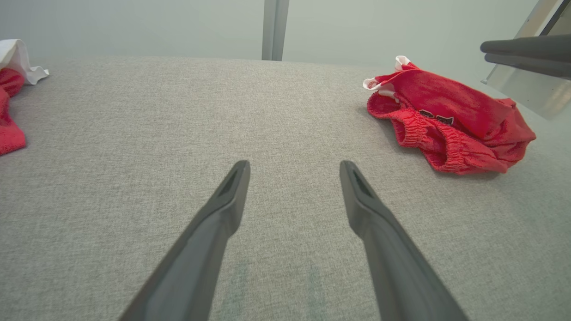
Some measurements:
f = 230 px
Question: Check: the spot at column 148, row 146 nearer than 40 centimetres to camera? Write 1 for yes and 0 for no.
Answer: 1

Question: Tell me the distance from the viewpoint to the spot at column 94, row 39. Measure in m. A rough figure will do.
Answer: 0.57 metres

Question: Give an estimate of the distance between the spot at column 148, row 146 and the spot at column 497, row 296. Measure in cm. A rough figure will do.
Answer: 32 centimetres

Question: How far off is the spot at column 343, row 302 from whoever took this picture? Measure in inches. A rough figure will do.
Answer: 6 inches

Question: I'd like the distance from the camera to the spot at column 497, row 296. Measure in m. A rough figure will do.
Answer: 0.17 metres

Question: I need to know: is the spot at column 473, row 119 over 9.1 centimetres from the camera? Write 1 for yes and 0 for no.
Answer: 1

